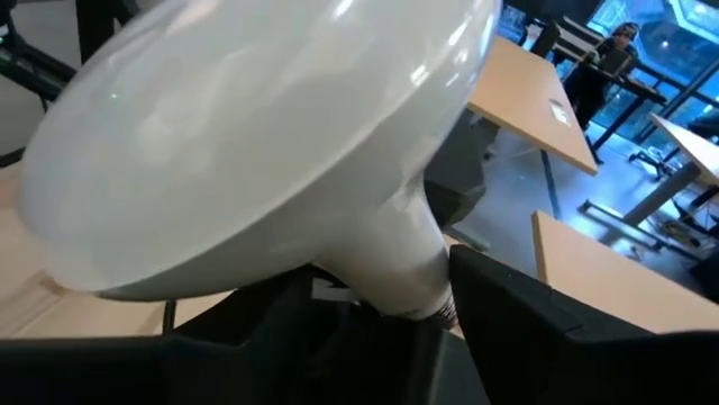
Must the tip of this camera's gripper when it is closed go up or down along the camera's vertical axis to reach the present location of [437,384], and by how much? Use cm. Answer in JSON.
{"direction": "down", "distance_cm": 3.6}

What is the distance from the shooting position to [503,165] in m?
3.323

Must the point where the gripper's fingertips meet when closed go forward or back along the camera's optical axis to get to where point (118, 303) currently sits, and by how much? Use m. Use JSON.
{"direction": "forward", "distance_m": 0.291}

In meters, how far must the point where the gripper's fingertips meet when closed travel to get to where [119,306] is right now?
0.409

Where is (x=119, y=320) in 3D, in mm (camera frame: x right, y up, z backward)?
(-257, -127, -387)

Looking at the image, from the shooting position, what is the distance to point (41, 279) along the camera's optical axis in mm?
388

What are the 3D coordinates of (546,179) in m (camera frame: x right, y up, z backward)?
(1.812, 0.220, -3.478)

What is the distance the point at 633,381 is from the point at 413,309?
7.1cm

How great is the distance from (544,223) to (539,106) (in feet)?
3.694

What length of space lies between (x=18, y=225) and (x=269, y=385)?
20.59 inches

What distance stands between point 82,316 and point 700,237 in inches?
180.18

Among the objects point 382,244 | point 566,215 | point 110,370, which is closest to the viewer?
point 110,370

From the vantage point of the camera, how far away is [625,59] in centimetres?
363.3

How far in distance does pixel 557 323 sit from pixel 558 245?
0.926m

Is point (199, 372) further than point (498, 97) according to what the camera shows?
No

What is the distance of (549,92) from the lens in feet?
7.066

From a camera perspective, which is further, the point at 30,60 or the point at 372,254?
the point at 30,60

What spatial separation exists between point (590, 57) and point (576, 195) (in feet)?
4.738

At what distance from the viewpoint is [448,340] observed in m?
0.114

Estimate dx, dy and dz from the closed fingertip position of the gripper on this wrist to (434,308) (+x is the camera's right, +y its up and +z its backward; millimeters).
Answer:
(13, -15, -5)

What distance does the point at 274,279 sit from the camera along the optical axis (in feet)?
0.266

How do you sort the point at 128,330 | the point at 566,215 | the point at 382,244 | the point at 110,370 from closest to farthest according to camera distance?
the point at 110,370 < the point at 382,244 < the point at 128,330 < the point at 566,215

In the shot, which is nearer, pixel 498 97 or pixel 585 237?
pixel 585 237

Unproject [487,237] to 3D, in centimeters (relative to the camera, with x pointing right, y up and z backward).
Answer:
(82.8, -22.8, -233.2)

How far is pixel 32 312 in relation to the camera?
1.191 ft

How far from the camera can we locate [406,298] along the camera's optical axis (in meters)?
0.106

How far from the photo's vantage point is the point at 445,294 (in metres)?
0.113
